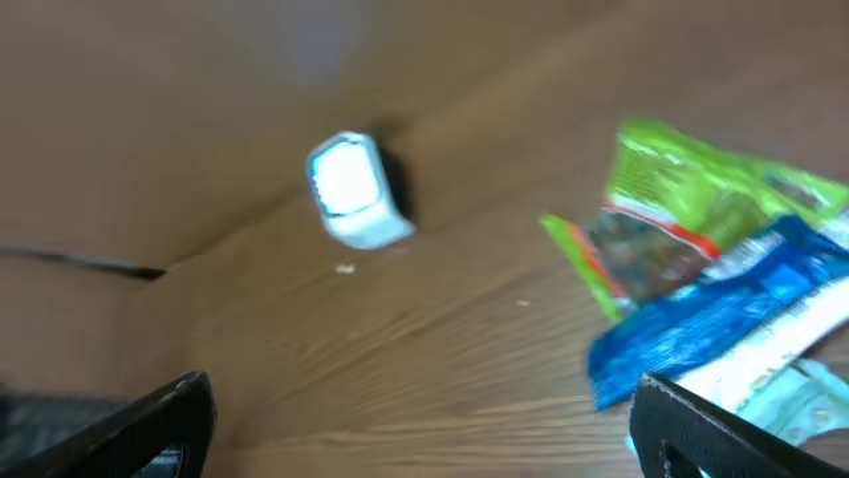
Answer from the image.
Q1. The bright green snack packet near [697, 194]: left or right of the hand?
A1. right

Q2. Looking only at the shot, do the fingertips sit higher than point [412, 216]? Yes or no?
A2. no

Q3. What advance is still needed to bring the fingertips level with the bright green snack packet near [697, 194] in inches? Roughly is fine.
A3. 9 in

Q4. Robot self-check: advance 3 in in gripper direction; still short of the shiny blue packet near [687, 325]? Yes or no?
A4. yes

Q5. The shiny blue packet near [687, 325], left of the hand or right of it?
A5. right

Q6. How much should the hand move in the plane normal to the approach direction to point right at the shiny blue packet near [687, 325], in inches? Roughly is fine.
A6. right: 7 in / down: 4 in

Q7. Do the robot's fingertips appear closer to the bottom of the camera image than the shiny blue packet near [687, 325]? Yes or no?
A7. yes

